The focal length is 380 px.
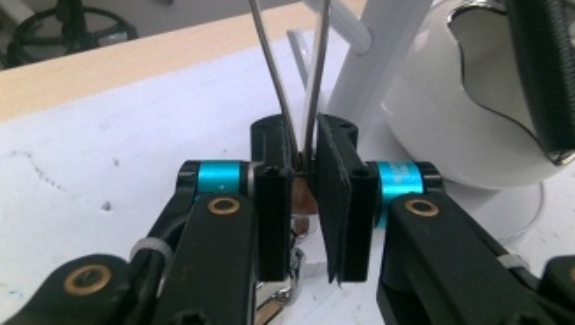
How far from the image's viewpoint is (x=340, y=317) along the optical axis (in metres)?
0.209

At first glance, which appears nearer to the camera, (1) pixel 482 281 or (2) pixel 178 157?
(1) pixel 482 281

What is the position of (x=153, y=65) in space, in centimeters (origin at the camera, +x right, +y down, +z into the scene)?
(-11.8, -8.6, 32.8)

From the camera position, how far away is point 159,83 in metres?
0.291

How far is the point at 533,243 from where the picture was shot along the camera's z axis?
0.281 m

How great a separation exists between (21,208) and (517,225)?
1.018ft

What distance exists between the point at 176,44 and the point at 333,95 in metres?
0.251

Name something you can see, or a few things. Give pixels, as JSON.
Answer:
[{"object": "keyring", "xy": [298, 264]}]

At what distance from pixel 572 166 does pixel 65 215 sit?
40.7cm

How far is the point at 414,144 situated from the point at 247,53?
174 millimetres

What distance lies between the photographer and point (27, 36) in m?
1.058

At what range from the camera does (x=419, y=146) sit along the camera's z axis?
25.0 centimetres

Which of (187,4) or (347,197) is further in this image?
(187,4)

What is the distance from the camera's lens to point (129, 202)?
0.220 metres

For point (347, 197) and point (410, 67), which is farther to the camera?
point (410, 67)

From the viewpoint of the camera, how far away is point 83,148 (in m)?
0.236

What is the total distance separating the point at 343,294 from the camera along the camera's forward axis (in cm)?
21.8

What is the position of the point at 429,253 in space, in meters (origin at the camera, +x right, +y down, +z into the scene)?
(0.023, 0.015, 0.063)
